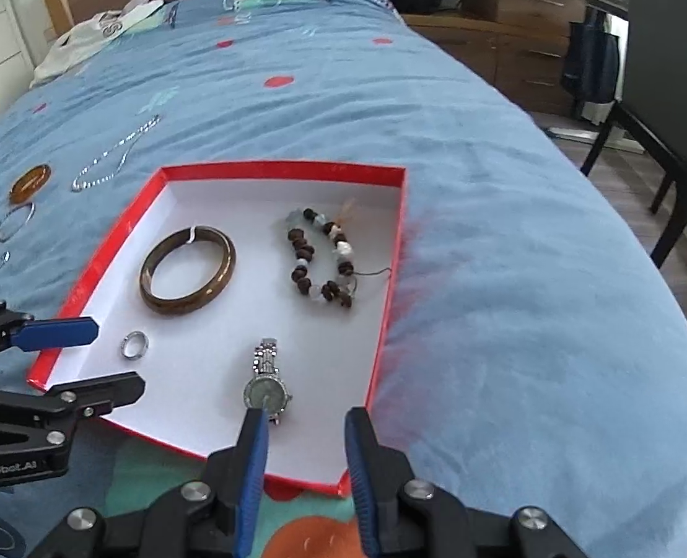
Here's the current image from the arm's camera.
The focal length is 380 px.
### Is the point at (390, 285) in excess of 0.1 meters from the lens? (yes/no)
yes

### From where this photo was taken, how far away is the point at (581, 516) in m?
0.132 meters

### Please estimate how far the point at (601, 173) lies from the point at (581, 516). Measure in m.
1.529 meters

### Now determine: the point at (270, 286) or the point at (458, 423), which is farther from the camera?
the point at (270, 286)

### What's the length of the vector from the point at (367, 325) to the point at (390, 285) in m?
0.036 meters

